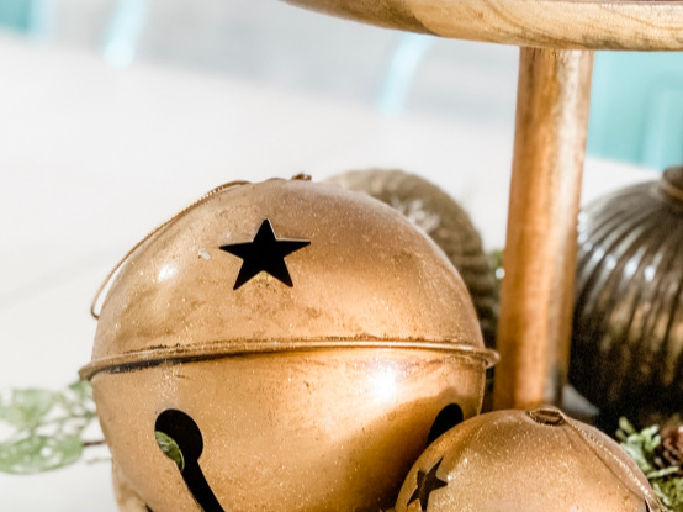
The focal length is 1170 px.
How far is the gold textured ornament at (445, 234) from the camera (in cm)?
60.6
